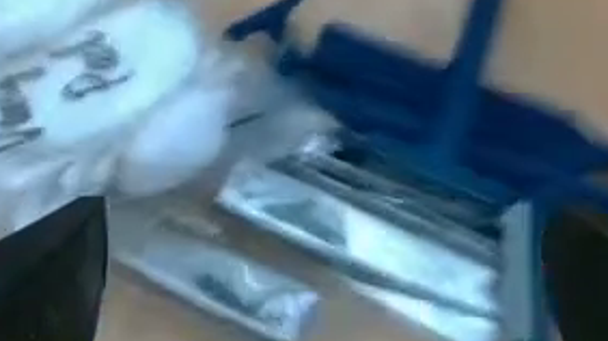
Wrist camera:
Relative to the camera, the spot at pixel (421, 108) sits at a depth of 8.1 in.
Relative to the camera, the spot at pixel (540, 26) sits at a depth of 9.6 in.
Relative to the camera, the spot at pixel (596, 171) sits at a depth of 8.0 in.
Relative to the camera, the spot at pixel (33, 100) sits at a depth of 7.1 in.
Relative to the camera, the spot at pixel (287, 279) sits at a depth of 7.3 in.
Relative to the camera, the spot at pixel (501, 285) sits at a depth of 7.1 in.
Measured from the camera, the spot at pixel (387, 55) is 8.8 in away.
